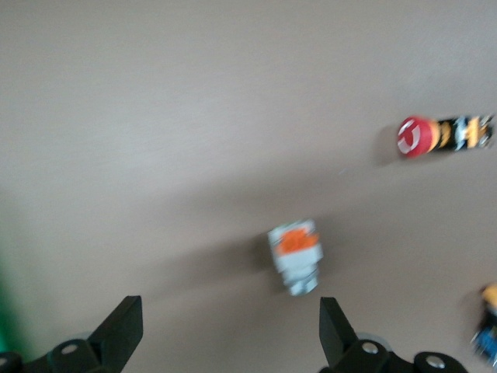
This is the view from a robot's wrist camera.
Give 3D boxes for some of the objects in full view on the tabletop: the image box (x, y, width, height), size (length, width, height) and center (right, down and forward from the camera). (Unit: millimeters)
red capped toy figure: [398, 116, 96, 42], [86, 36, 28], [188, -50, 284] mm
white orange toy figure: [268, 220, 55, 76], [66, 44, 26], [46, 67, 286] mm

